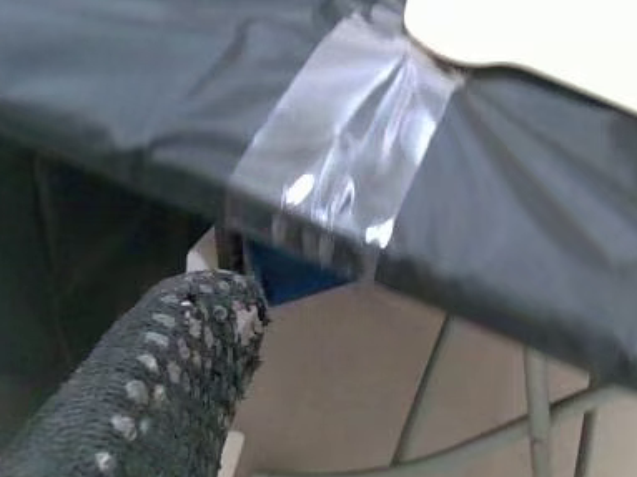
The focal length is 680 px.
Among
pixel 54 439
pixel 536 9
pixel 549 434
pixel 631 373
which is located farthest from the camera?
pixel 549 434

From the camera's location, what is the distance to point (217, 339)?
3.43 inches

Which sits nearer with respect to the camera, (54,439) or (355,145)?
(54,439)

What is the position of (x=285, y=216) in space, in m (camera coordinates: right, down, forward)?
(-0.009, -0.006, 0.193)

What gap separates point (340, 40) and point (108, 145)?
0.096 m

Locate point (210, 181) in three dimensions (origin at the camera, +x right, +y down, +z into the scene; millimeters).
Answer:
(-30, -16, 199)

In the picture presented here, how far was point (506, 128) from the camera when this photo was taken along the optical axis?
23.2 cm

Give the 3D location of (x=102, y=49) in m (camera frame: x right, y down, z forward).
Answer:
(-0.069, -0.062, 0.232)

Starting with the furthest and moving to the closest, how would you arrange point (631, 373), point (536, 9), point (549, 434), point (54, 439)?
1. point (549, 434)
2. point (536, 9)
3. point (631, 373)
4. point (54, 439)

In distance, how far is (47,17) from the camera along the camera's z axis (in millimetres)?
243

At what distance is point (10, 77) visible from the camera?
0.730ft

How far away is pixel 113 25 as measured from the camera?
0.799 feet

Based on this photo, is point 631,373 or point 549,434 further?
point 549,434

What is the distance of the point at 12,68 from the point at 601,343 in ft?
0.640

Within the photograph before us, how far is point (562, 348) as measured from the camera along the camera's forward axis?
0.575 ft

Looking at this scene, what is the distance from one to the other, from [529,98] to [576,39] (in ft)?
0.118

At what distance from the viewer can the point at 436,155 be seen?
0.215 meters

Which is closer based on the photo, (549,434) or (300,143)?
(300,143)

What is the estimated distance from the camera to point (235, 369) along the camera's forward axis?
9.3 centimetres

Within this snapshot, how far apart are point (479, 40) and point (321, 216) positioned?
115 millimetres

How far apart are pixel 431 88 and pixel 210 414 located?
0.598 feet

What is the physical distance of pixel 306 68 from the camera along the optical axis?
23.9 centimetres
